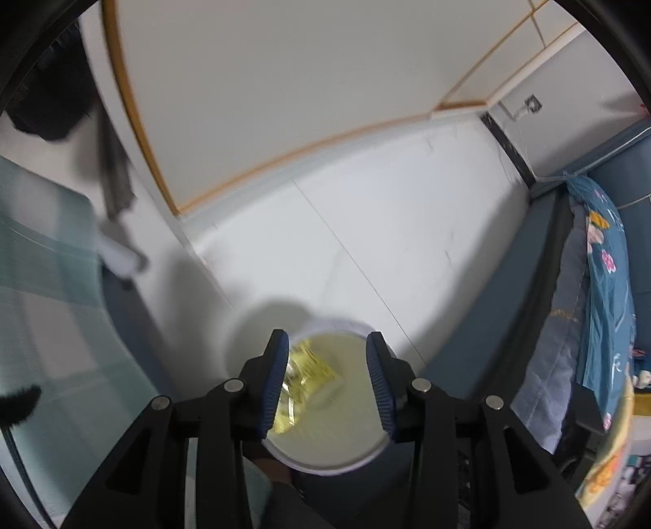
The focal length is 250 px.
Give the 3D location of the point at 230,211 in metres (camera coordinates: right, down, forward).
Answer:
(-0.206, -0.143, 0.504)

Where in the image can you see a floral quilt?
(601, 293)

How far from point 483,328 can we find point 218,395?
0.589 meters

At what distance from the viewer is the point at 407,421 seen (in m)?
0.070

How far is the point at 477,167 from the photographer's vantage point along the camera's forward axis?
0.868 metres

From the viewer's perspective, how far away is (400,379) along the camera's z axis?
0.087 metres

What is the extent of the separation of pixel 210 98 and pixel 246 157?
164 millimetres

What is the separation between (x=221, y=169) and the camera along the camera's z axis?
1.170 feet

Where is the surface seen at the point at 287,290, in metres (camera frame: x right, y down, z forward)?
(-0.079, 0.027, 0.524)

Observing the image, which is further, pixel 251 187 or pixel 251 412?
pixel 251 187

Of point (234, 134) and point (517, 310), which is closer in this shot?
point (234, 134)

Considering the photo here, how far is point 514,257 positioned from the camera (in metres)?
0.662

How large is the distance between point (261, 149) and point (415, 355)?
1.861ft

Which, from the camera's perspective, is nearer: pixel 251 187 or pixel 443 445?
pixel 443 445

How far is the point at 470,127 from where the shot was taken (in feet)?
3.154

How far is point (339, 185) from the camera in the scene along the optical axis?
24.21 inches

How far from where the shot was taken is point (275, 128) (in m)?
0.342

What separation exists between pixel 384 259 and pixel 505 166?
1.069m
